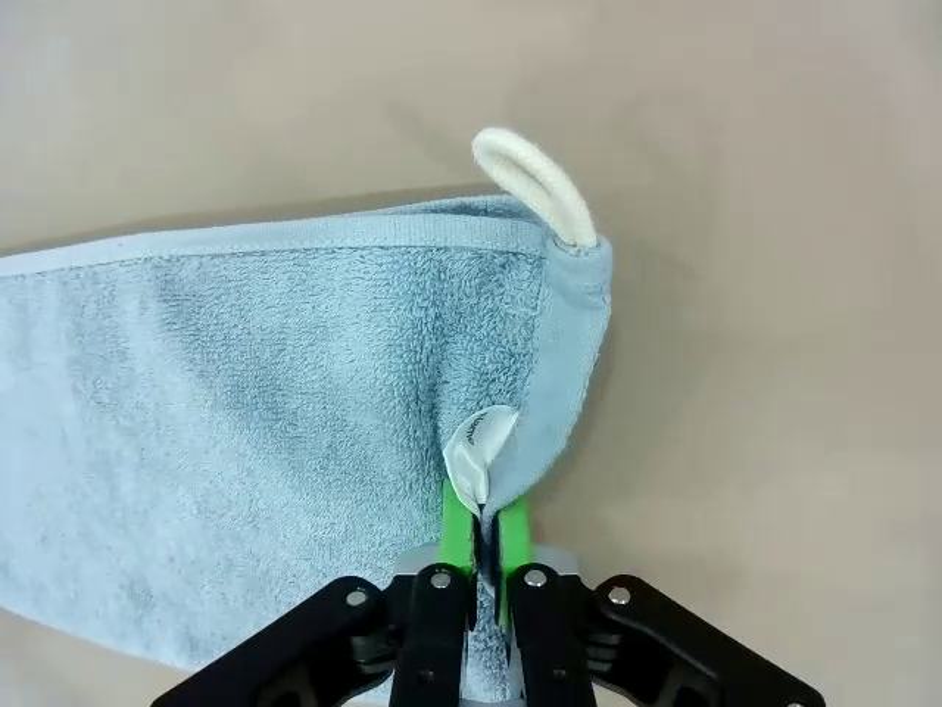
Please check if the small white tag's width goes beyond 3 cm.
No.
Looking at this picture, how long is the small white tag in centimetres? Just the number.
2.4
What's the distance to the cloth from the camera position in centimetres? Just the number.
14.3
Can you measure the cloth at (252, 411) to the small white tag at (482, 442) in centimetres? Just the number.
6.7
